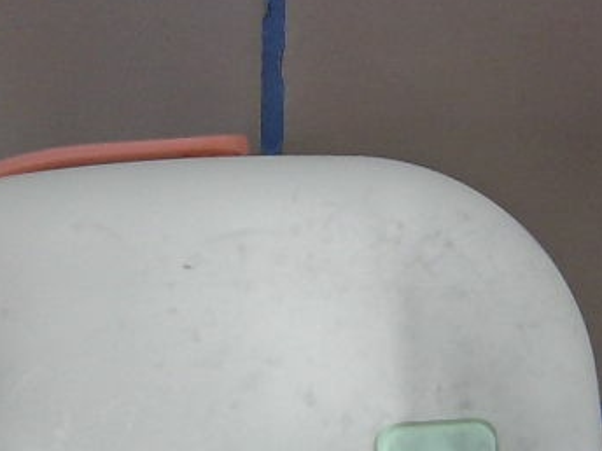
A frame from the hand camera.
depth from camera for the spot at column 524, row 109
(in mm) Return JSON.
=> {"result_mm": 347}
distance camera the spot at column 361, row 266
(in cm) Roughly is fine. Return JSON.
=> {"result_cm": 17}
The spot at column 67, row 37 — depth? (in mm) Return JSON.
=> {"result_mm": 378}
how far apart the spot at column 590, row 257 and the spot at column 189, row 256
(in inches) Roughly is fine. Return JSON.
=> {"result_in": 9}
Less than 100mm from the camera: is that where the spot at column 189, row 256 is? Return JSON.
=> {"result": false}
